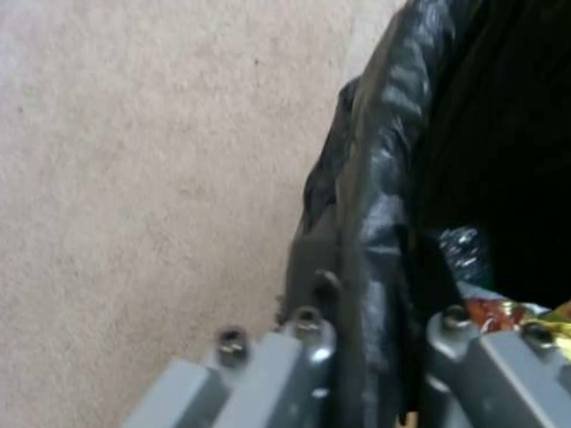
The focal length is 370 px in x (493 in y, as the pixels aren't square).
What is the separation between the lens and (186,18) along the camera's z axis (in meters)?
0.45

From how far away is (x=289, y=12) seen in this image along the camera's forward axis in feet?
1.47

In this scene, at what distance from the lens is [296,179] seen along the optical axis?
0.38 m

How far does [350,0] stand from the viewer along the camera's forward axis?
452 millimetres

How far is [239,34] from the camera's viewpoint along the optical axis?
438 mm

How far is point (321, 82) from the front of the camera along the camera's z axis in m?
0.41

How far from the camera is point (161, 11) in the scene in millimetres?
453

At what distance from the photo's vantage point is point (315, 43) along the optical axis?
0.43 meters
